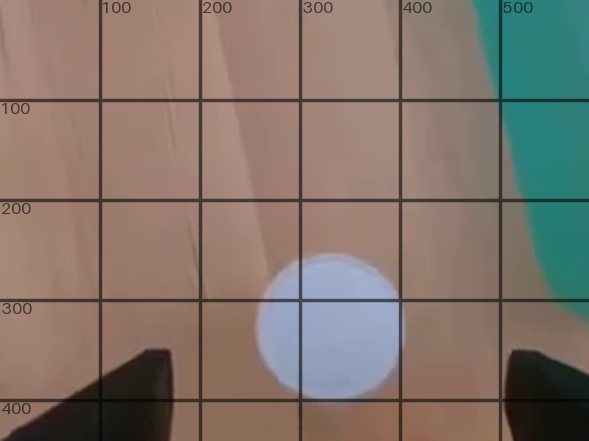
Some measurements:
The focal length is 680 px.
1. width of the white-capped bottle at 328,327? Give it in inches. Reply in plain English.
1.0 in wide.
